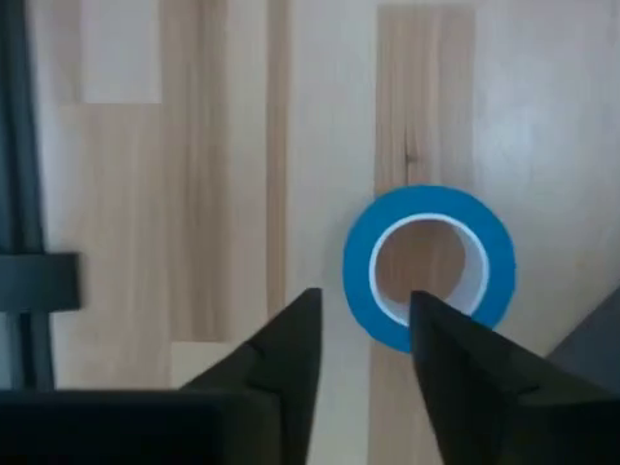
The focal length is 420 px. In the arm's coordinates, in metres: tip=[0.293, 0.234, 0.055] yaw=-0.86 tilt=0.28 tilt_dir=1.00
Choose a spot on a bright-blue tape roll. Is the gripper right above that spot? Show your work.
Bright-blue tape roll: pixel (479, 296)
Spot straight below the gripper: (368, 278)
Error right in the image ≈ 0.040 m
Error up in the image ≈ -0.006 m
Image right, in the arm's axes = (cos(yaw), sin(yaw)) = (cos(-0.86), sin(-0.86)) = (0.652, -0.758)
Image up, in the arm's axes = (-sin(yaw), cos(yaw)) = (0.758, 0.652)
Move = error right × image right + error up × image up = 0.040 × (0.652, -0.758) + (-0.006) × (0.758, 0.652) = (0.022, -0.034) m
Target = tip + move = (0.293, 0.234) + (0.022, -0.034) = (0.315, 0.200) m
Distance to move = √(0.022² + (-0.034)²) = 0.040 m
Lined up (within 0.02 m)? 0.040 ≥ 0.02, so no
